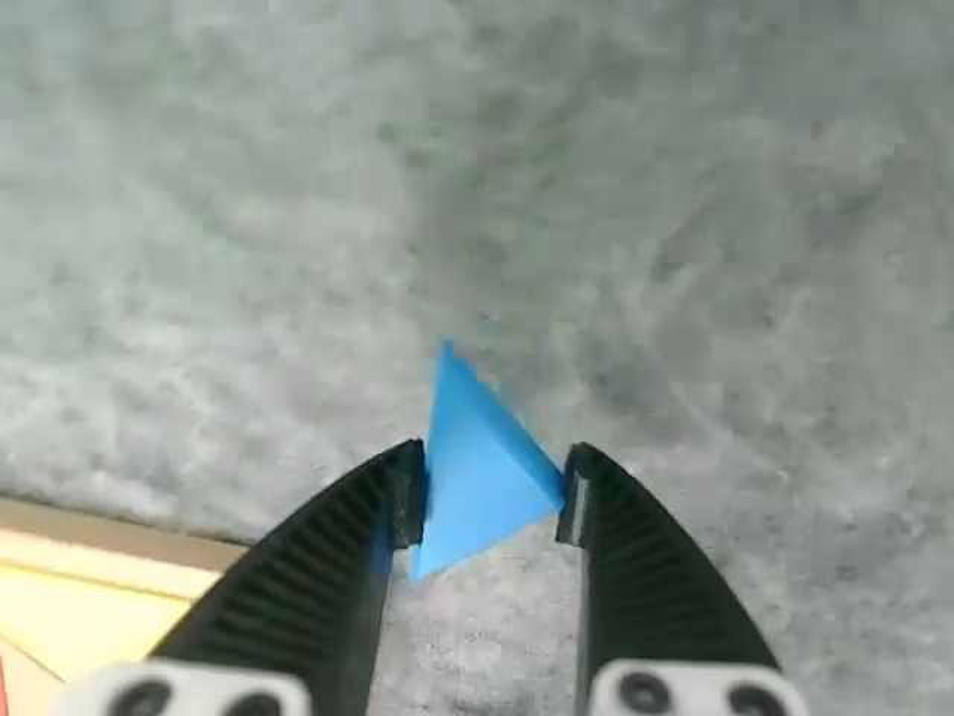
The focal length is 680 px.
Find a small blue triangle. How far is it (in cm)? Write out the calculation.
Location: (474, 440)
Opposite edges: (425, 461), (561, 480)
Span in the image = √((561 - 425)² + (480 - 461)²) = 137 px
True span ≈ 2.4 cm
Depth = focal length · true span / span in the image = 680 · 2.4 / 137 = 11.9 cm
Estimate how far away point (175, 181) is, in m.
0.11
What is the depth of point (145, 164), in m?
0.11
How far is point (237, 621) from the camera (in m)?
0.08
